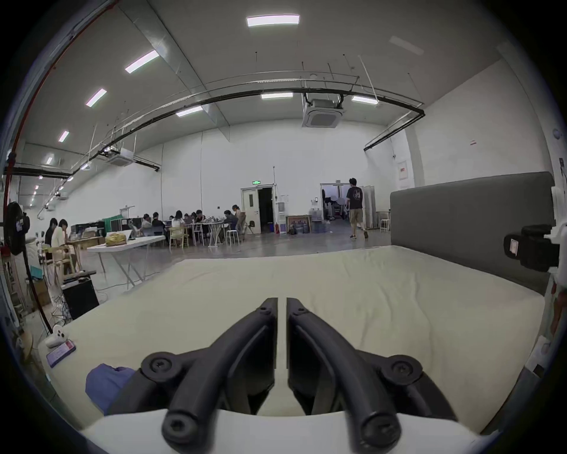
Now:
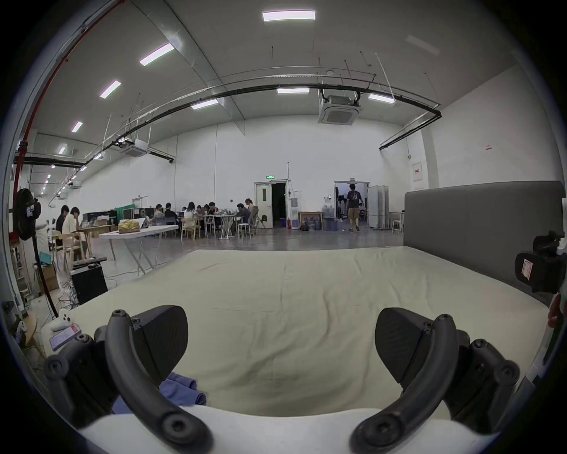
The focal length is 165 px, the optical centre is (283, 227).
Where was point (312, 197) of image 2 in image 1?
[298, 201]
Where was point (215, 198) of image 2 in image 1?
[202, 206]
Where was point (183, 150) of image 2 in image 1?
[169, 158]
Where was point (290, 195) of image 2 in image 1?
[276, 200]
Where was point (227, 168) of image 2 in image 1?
[213, 175]
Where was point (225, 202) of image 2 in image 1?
[212, 209]
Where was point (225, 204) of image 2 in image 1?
[212, 212]
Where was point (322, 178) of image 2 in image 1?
[309, 181]
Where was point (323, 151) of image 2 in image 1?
[308, 154]
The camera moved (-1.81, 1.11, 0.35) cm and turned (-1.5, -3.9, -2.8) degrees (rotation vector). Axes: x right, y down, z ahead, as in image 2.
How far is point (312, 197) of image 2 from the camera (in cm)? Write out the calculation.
Same point in image 1: (298, 201)
Lens distortion: small
With the camera's turn undone = (298, 201) rotated by (1.5, 3.9, 2.8) degrees = (311, 197)
Disparity in x = 311 − 312 = -1 px, too small to triangulate
Depth ≈ 754.7 cm
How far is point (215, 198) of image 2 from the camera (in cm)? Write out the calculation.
Same point in image 1: (202, 206)
Lens distortion: too large to triangulate
Depth ≈ 764.1 cm
